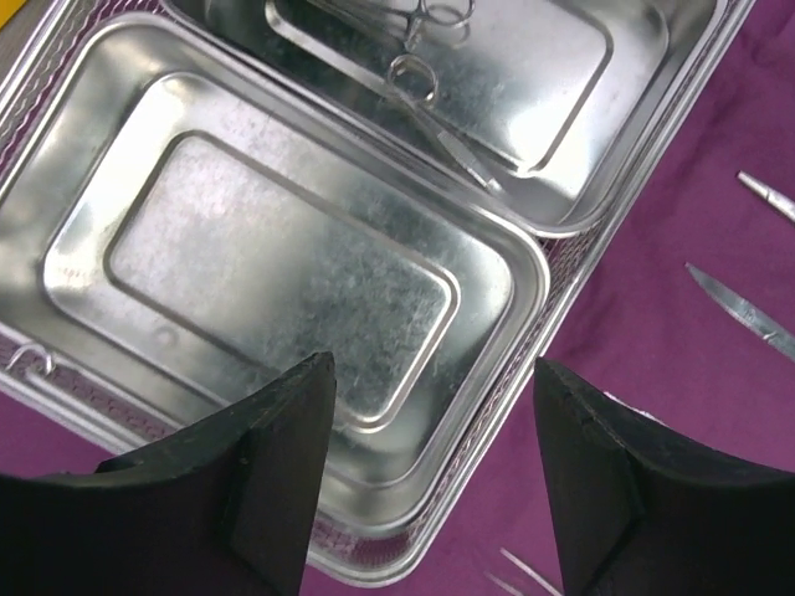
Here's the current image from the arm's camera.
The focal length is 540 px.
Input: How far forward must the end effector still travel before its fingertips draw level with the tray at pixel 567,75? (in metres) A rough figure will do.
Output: I'd say 0.20 m.
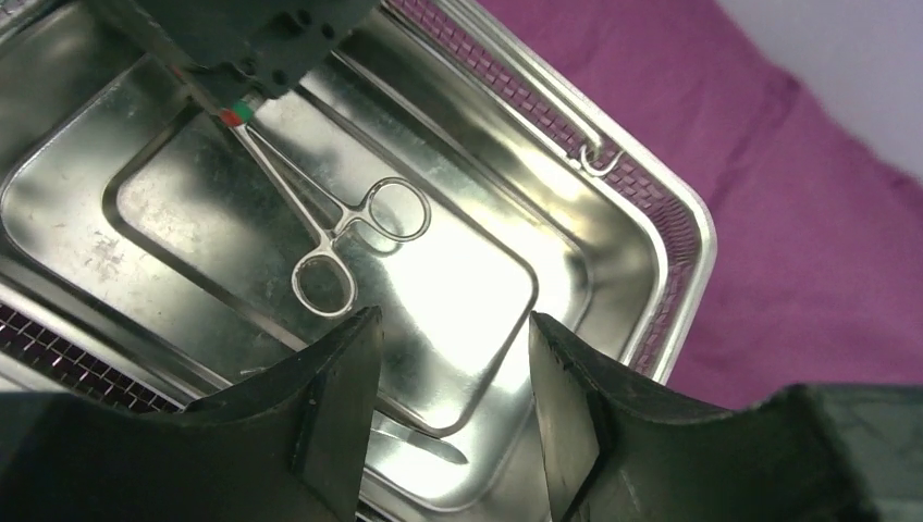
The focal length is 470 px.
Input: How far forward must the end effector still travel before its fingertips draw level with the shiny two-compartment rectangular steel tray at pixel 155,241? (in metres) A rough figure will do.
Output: I'd say 0.04 m.
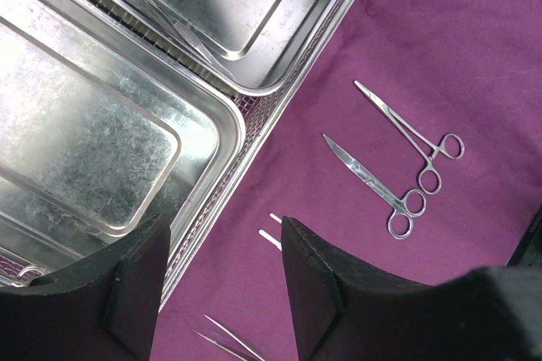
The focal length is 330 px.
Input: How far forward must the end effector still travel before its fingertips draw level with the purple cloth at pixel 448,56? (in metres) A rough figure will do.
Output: I'd say 0.22 m.
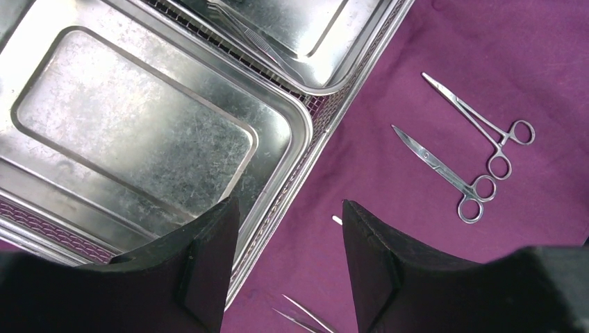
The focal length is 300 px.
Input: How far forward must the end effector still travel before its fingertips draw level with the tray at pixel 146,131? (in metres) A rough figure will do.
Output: I'd say 0.10 m.
